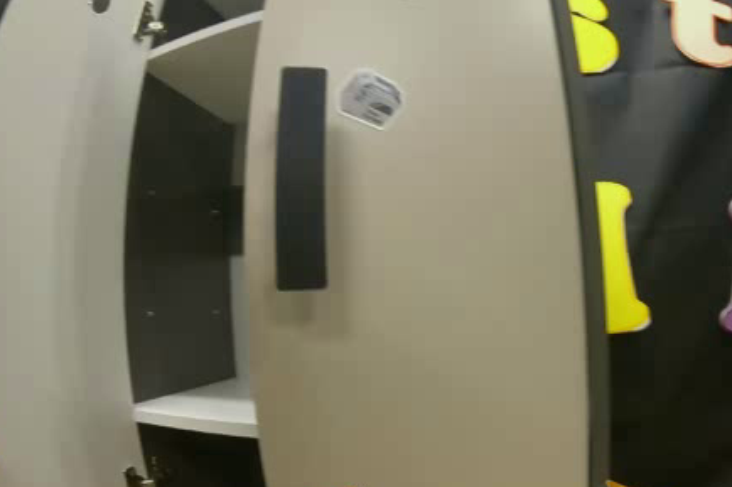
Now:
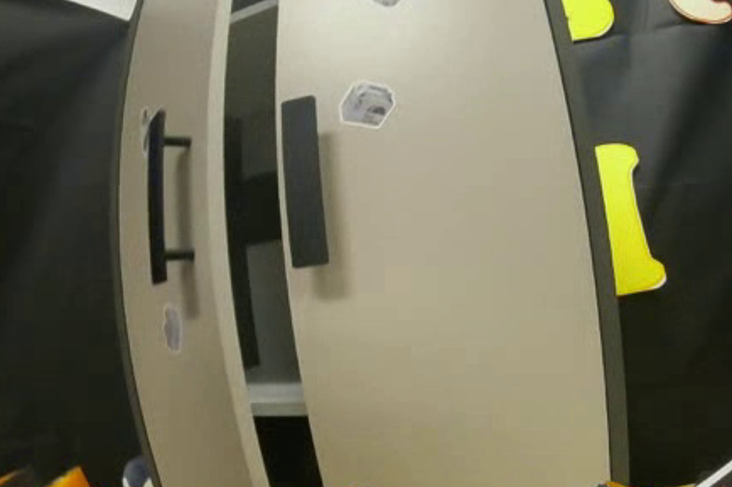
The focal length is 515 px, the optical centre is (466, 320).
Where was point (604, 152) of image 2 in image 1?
[601, 187]
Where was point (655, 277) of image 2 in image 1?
[639, 318]
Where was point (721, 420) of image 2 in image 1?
[694, 462]
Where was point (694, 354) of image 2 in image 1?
[670, 397]
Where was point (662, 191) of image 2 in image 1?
[651, 233]
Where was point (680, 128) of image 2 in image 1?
[674, 171]
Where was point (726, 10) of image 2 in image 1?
[730, 54]
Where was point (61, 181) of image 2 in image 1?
hidden
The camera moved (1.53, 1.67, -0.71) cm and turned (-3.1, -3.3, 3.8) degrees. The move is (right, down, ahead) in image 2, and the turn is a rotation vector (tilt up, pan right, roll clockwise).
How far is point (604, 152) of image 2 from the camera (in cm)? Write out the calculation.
In image 1: (601, 187)
Lens distortion: too large to triangulate
Depth by eye ~ 77.4 cm
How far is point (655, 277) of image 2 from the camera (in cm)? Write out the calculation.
In image 1: (639, 318)
Lens distortion: too large to triangulate
Depth by eye ~ 79.3 cm
